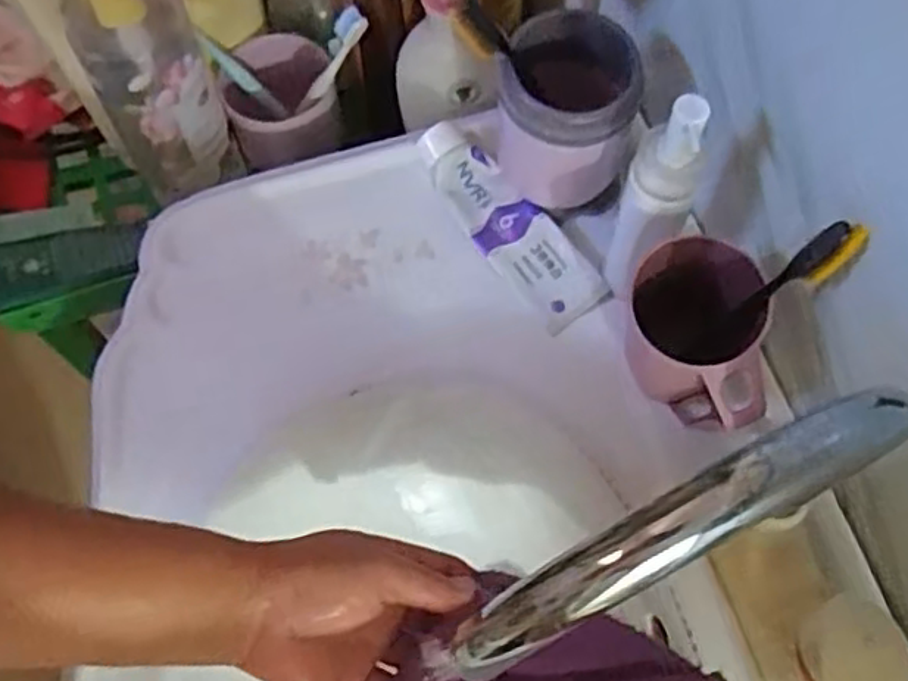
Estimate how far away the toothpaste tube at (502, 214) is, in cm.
60.9
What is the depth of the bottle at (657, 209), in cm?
52.5
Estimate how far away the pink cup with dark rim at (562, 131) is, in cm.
57.3
